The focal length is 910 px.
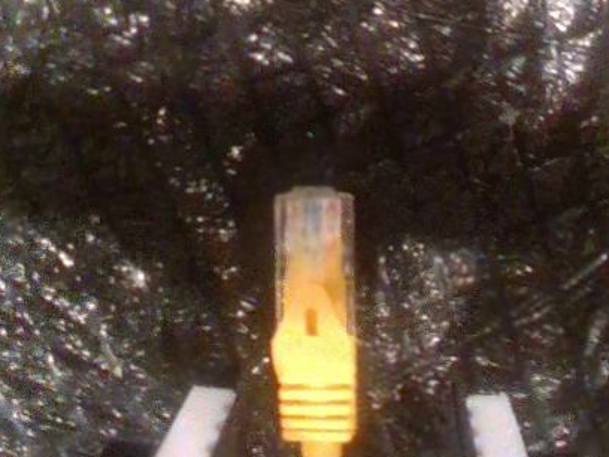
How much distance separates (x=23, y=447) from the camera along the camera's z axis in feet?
0.493

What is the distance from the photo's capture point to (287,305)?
13.1 cm

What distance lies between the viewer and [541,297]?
0.493 ft

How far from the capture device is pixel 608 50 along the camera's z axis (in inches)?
5.27

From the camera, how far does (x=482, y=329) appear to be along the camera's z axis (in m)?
0.152

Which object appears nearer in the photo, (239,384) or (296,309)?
(296,309)

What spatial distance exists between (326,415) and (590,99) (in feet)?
0.204

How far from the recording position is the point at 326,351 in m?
0.130

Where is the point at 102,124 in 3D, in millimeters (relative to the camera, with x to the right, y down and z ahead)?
(-29, -15, 131)

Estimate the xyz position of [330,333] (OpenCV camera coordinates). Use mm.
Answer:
(4, 15, 129)

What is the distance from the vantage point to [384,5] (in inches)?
5.02

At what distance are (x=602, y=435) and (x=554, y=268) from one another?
0.122 feet

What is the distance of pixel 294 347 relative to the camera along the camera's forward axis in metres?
0.130

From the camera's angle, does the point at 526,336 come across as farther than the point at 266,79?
Yes

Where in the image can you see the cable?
(312, 353)

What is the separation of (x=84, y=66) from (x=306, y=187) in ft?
0.118
